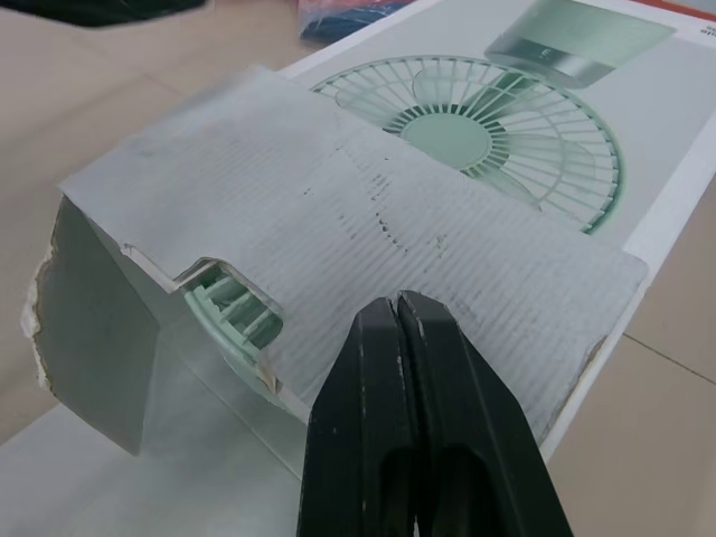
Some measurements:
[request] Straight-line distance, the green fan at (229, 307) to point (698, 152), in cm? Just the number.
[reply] 15.5
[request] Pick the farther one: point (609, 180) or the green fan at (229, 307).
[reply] point (609, 180)
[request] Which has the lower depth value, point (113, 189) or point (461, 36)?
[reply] point (113, 189)
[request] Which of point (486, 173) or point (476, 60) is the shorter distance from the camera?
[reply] point (486, 173)
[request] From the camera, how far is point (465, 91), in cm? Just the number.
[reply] 16.4
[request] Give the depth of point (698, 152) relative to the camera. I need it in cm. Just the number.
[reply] 14.1
